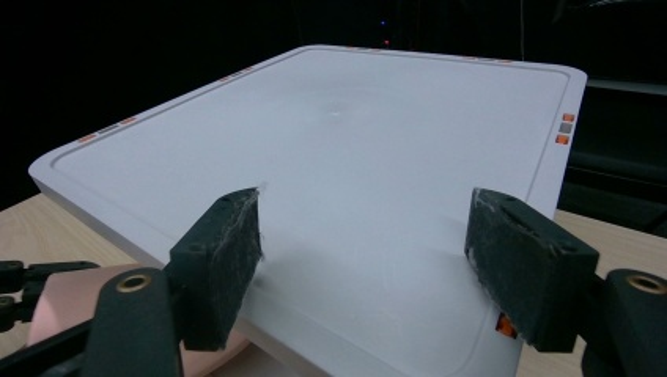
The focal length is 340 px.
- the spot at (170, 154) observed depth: 0.186 m.
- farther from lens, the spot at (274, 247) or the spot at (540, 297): The spot at (274, 247).
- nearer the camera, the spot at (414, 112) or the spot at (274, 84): The spot at (414, 112).
